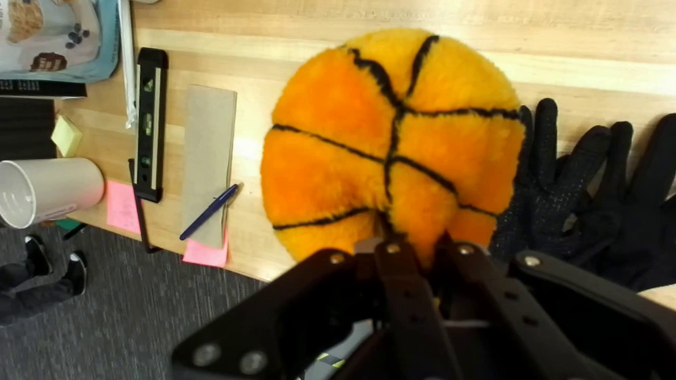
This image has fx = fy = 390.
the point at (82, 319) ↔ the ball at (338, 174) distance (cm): 266.2
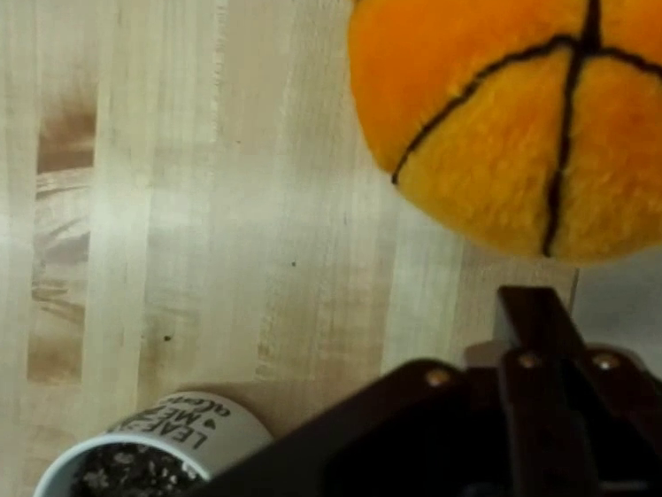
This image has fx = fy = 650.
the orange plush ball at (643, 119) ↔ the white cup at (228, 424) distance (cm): 18.9
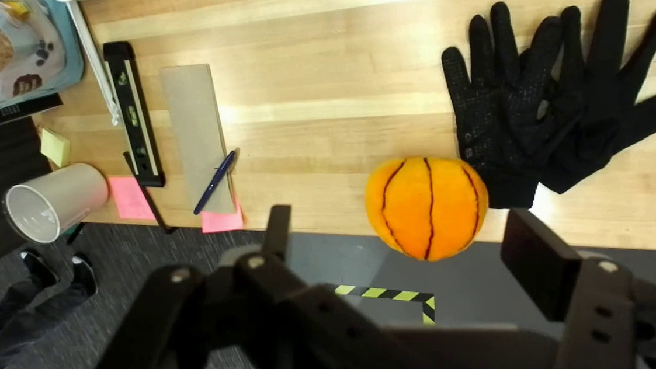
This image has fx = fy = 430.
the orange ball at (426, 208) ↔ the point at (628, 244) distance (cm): 25.3
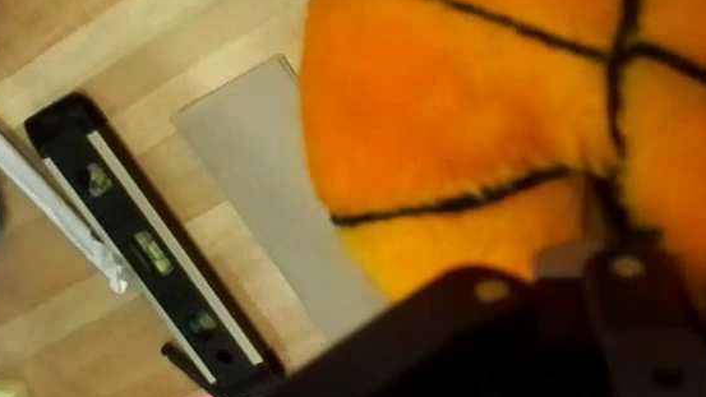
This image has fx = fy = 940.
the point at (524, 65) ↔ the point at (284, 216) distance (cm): 44.1
